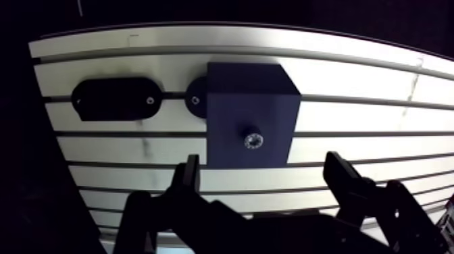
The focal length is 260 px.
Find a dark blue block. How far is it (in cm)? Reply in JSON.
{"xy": [254, 96], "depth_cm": 19.5}
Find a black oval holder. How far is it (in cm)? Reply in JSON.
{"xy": [119, 98], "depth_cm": 25.4}
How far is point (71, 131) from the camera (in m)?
0.29
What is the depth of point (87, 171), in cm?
32.7
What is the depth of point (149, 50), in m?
0.25
